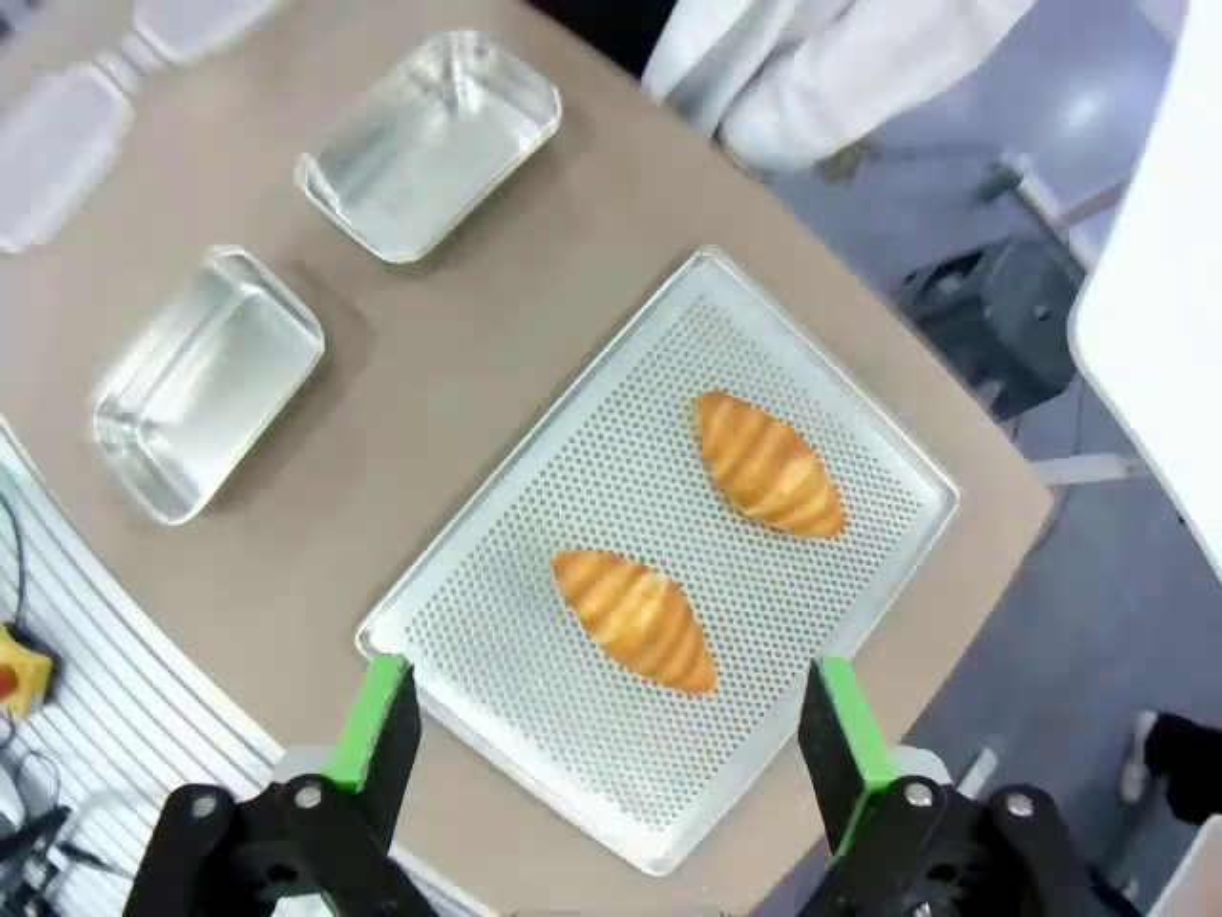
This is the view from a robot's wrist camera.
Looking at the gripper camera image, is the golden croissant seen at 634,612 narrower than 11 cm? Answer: yes
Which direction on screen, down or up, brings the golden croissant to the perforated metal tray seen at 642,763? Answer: down
